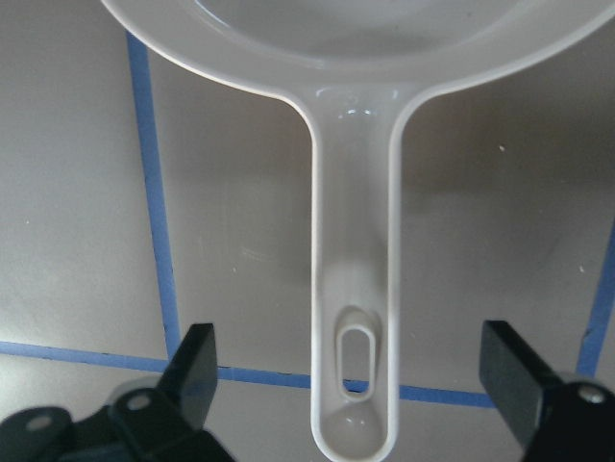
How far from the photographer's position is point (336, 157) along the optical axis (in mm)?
169

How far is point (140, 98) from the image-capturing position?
22.2 cm

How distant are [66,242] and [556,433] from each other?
0.254 m

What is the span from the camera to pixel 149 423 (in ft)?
0.292

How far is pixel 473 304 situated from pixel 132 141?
0.197m

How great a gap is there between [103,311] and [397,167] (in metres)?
0.199

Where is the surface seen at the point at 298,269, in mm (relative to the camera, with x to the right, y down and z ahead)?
(-9, 22, 243)

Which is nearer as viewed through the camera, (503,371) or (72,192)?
(503,371)

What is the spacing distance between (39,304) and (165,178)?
0.395 feet

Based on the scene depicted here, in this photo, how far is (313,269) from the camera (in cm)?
16.8

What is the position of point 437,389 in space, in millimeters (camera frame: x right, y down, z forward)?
(70, 92, 259)

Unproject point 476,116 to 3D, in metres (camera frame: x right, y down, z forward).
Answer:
(0.074, -0.052, 0.207)

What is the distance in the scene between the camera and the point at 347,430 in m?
0.163

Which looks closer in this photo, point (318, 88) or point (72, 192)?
point (318, 88)

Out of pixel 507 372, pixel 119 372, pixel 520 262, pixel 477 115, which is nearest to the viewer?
pixel 507 372

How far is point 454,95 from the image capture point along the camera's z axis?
20.6cm

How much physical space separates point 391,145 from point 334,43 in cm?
6.5

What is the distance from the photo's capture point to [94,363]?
28.2 centimetres

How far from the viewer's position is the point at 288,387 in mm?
271

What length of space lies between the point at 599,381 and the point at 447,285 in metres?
0.102

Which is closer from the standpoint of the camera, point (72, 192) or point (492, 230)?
point (492, 230)

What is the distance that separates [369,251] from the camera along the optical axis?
0.169 metres

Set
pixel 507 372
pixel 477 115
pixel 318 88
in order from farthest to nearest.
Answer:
1. pixel 477 115
2. pixel 318 88
3. pixel 507 372
